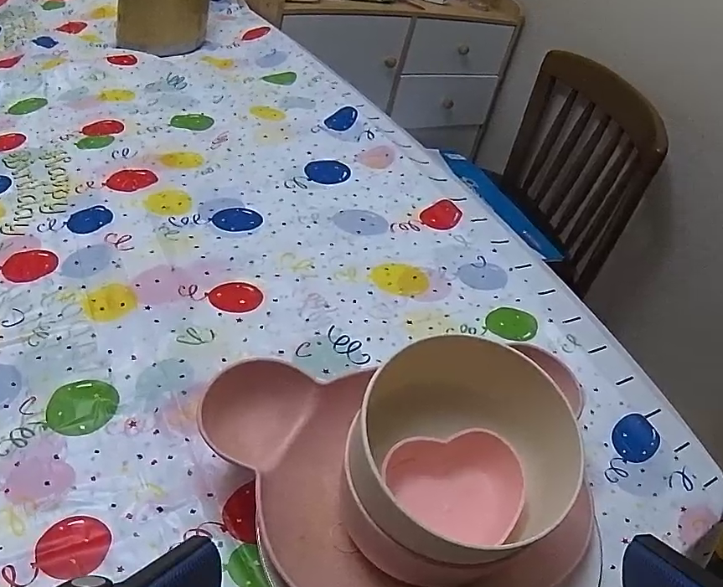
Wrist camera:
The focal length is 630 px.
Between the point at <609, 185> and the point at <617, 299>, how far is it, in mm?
267 mm

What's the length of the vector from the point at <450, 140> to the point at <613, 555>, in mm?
1211 mm

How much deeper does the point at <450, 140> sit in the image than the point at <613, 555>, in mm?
1087 mm

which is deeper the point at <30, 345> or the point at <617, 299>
the point at <617, 299>

